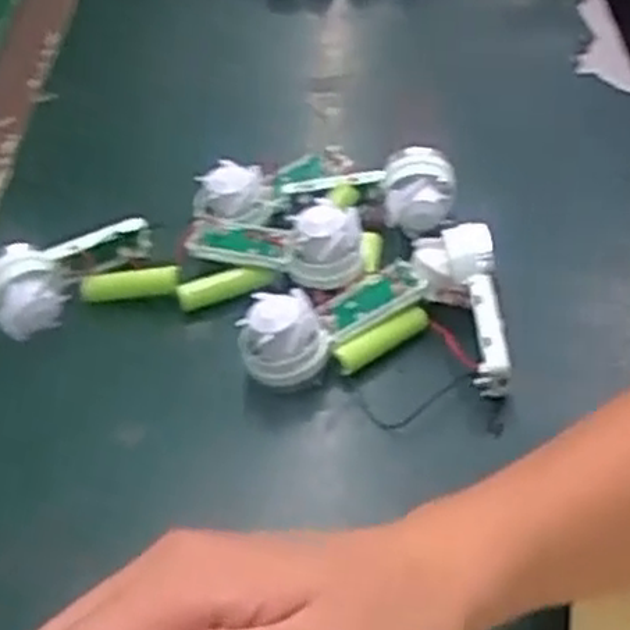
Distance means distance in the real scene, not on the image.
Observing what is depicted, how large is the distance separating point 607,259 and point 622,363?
0.240 feet

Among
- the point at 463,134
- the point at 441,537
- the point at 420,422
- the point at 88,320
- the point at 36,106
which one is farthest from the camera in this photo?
the point at 36,106

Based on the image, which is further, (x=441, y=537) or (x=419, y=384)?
(x=419, y=384)

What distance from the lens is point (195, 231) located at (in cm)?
51.8

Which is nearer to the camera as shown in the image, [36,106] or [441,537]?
[441,537]

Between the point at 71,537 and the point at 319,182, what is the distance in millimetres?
229

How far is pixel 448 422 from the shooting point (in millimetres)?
452

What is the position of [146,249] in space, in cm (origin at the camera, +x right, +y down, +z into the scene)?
(-9.1, -3.5, 53.4)

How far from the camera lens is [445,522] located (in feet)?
1.032

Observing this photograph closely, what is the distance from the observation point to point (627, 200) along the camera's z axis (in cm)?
55.1

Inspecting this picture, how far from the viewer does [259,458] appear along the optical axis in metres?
0.454

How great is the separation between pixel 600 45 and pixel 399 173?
22.1 centimetres

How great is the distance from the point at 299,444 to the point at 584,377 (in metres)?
0.136

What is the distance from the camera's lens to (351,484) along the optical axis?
0.439 metres

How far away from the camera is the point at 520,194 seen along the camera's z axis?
553 mm

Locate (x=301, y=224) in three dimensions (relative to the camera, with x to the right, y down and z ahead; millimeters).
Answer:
(-7, -44, 489)

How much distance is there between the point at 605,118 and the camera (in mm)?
613

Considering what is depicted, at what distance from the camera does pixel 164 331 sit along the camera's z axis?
1.637 ft

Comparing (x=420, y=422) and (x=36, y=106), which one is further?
(x=36, y=106)

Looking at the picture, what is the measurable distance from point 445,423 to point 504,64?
31.1 cm

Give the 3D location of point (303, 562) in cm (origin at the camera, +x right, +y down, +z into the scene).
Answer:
(-0.3, 7.0, 28.0)

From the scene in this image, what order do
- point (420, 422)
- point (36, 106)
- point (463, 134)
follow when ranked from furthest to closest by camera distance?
point (36, 106)
point (463, 134)
point (420, 422)
